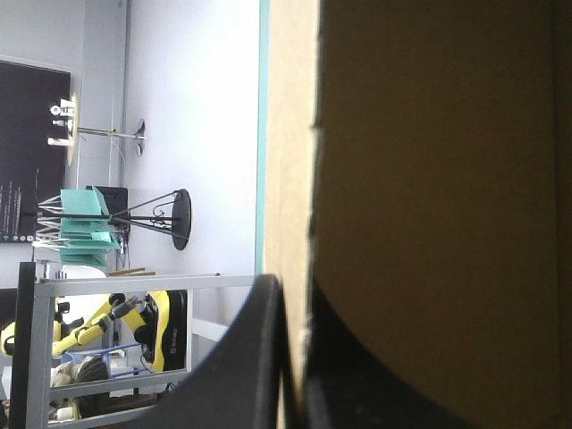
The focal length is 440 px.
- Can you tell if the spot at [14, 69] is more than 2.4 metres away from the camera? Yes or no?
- Yes.
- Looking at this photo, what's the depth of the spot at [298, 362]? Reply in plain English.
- In camera coordinates, the spot at [298, 362] has a depth of 0.08 metres.
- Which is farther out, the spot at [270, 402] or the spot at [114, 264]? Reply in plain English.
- Ranking the spot at [270, 402] and the spot at [114, 264] by depth, the farther comes out as the spot at [114, 264].
